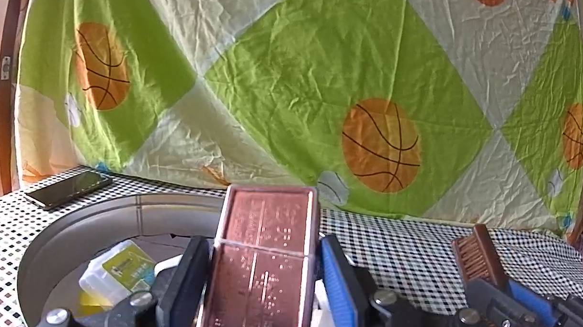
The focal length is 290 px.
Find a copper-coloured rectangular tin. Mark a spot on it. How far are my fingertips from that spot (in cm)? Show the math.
Where the fingertips would meet: at (262, 244), depth ≈ 13.1 cm
Copper-coloured rectangular tin: at (259, 293), depth ≈ 10.3 cm
Forward = object depth - fingertip depth = 10.3 - 13.1 = -2.8 cm
Right of the fingertips ≈ -0.1 cm
Down from the fingertips ≈ 1.2 cm
Straight-line distance = √(forward² + right² + down²) = √((-2.8)² + (-0.1)² + 1.2²) = 3.0 cm
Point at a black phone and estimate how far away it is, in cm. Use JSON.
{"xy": [65, 190], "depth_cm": 40.1}
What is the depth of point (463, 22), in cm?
38.2
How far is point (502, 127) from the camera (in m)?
0.423
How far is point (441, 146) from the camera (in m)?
0.449
